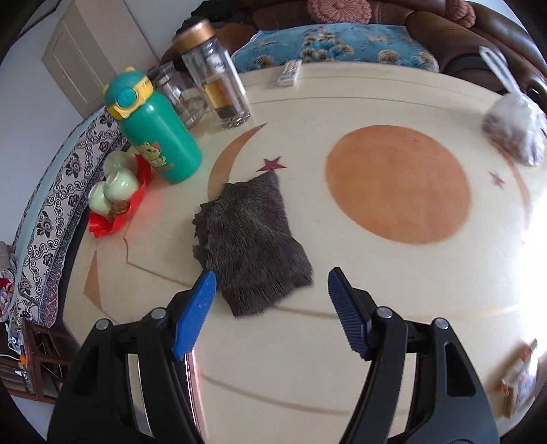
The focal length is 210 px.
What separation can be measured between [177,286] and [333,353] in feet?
0.63

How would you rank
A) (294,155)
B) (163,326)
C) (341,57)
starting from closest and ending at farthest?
(163,326), (294,155), (341,57)

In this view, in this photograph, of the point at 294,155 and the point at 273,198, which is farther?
the point at 294,155

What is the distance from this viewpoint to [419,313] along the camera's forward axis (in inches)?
5.92

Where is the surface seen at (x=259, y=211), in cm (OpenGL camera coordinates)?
(-1.5, 0.8, -22.0)

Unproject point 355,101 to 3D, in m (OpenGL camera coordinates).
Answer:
(0.145, 0.211, -0.312)

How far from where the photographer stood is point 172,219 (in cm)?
28.4

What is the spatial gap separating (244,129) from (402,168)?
0.26 meters

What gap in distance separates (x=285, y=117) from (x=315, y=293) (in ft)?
0.93

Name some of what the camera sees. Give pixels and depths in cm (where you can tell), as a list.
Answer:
- table (342, 358): 15.4 cm
- glass tumbler (215, 75)
- green bottle (153, 133): 23.2 cm
- grey cloth (251, 246): 19.6 cm

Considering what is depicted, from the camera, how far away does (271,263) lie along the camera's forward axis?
0.19 m

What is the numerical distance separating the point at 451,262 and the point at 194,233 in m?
0.31

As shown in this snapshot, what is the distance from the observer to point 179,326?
2.69 inches

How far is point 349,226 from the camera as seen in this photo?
0.699 ft

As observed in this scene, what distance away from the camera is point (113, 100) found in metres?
0.17

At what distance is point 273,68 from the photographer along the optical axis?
46.2 centimetres

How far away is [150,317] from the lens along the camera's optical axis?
0.07 metres
